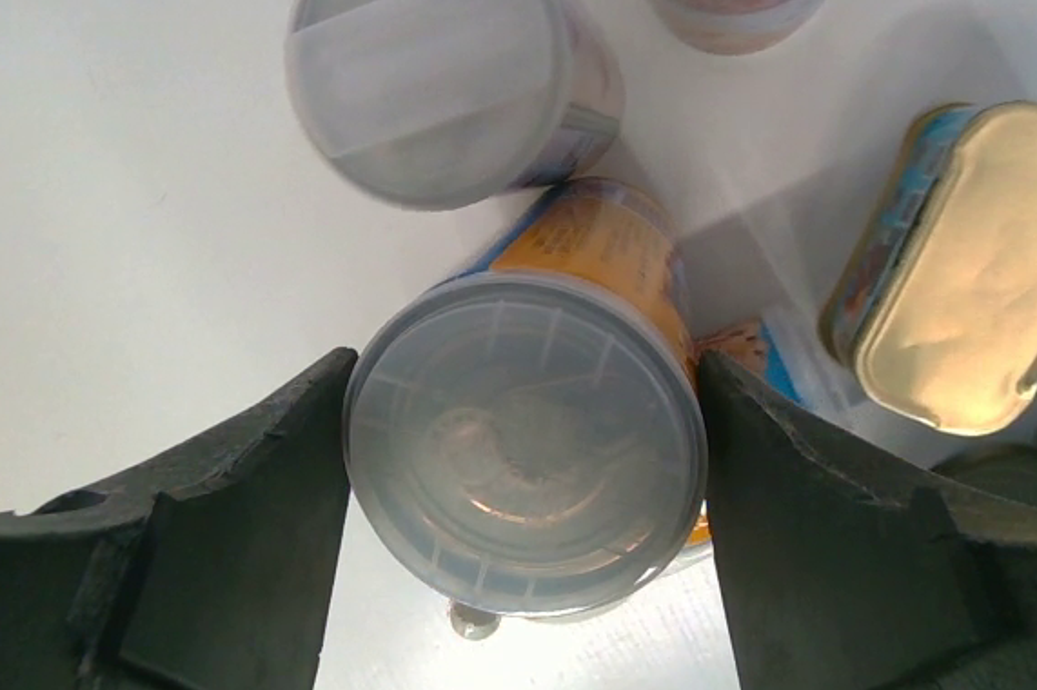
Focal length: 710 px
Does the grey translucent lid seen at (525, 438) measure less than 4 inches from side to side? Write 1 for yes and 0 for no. 1
